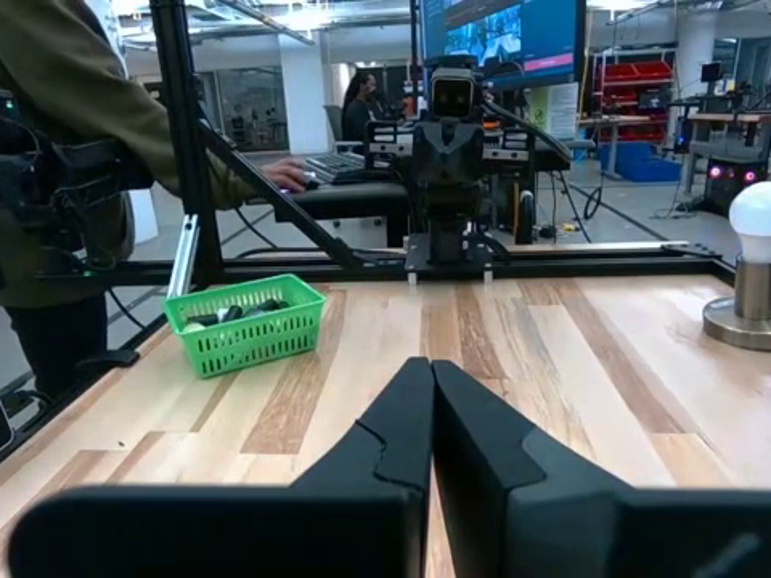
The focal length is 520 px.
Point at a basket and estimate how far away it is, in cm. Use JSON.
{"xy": [236, 344], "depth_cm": 52.1}
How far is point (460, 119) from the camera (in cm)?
56.9
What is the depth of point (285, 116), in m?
4.90
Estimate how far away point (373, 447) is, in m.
0.07
